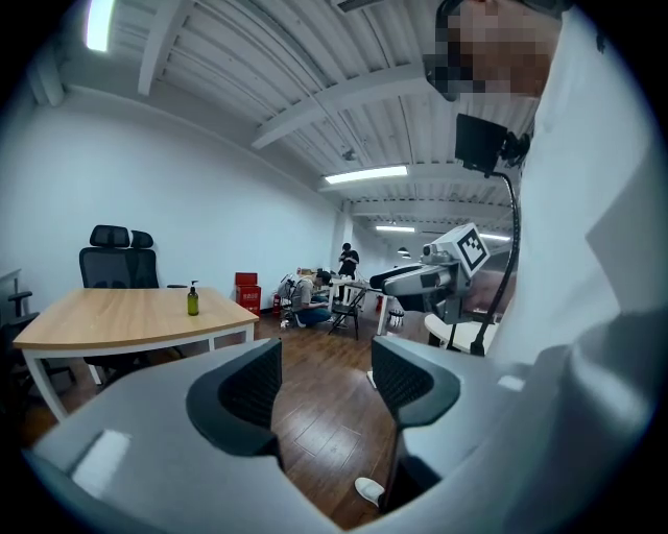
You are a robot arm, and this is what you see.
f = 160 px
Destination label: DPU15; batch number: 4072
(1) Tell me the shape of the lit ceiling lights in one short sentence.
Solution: They are long, narrow rectangles.
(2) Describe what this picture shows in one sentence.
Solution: A wide-angle view from a gripper shows a white-walled room with a wooden-topped table, black office chairs, a few people and another robotic gripper or device on the right.
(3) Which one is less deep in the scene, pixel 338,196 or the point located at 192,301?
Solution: Between pixel 338,196 and the point located at 192,301, the lens is nearest to the point located at 192,301.
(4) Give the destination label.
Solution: DPU15
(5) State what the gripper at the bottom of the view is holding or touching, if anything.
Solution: Nothing, its jaws are open and empty.
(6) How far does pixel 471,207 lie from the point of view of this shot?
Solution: The depth of pixel 471,207 is 2.53m.
